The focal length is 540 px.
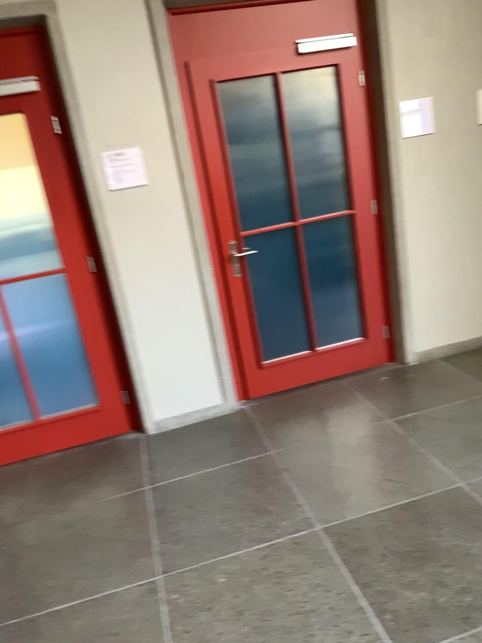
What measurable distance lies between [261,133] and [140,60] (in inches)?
31.4

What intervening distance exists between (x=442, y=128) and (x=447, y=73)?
33 cm

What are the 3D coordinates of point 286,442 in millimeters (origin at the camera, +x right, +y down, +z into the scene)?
(249, 689, 3012)

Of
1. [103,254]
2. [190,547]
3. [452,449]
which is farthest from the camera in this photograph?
[103,254]

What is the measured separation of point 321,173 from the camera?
139 inches

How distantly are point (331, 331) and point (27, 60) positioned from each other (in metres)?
2.42

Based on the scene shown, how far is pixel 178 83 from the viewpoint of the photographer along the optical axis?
3.02 metres

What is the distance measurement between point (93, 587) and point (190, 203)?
6.71 feet

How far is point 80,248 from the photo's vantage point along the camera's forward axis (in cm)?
312

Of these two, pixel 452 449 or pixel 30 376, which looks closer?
pixel 452 449

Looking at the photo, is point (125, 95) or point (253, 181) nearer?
point (125, 95)

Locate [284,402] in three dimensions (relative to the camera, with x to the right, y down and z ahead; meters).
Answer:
(0.27, 0.54, 3.51)

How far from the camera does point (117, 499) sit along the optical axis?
273 centimetres

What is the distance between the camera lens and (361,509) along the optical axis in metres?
2.35

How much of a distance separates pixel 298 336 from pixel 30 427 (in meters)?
1.80

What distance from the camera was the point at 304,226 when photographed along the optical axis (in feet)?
11.3

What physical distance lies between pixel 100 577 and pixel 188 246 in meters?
1.81

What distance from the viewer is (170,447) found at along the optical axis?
3168mm

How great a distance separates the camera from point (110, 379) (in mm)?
3346

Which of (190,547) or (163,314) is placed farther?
(163,314)

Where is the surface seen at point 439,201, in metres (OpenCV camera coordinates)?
(1.31, -0.79, 3.56)

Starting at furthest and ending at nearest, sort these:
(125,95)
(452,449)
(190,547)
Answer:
(125,95)
(452,449)
(190,547)

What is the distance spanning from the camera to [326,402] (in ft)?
11.2
